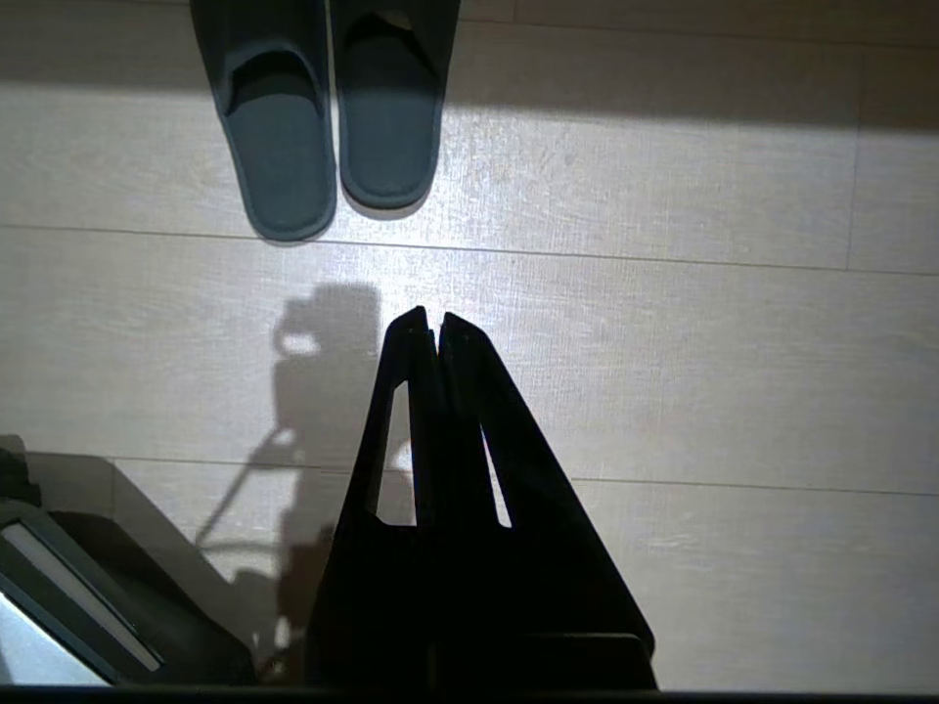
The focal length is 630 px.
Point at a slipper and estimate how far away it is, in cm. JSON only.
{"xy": [259, 35], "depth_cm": 46.5}
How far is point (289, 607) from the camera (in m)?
0.558
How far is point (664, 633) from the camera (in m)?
0.562
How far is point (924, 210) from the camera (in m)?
0.549
